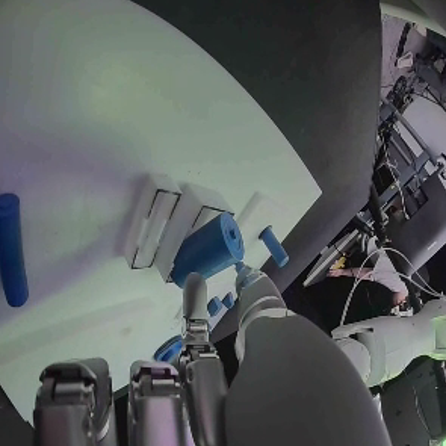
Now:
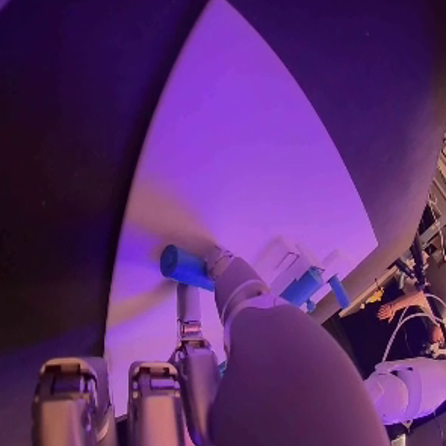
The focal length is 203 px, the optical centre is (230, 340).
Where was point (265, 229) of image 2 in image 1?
[119, 168]
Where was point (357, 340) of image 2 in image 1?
[324, 308]
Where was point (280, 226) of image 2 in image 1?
[143, 160]
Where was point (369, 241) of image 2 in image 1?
[308, 186]
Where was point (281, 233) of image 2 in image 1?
[151, 170]
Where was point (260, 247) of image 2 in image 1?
[125, 194]
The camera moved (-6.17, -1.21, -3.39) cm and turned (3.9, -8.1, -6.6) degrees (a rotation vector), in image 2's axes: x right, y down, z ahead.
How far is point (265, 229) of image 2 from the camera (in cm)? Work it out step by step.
Match in image 1: (119, 168)
Lens distortion: too large to triangulate
Estimated depth: about 12.9 cm
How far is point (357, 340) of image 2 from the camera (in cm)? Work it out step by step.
Match in image 1: (324, 308)
Lens distortion: too large to triangulate
Estimated depth: about 236.2 cm
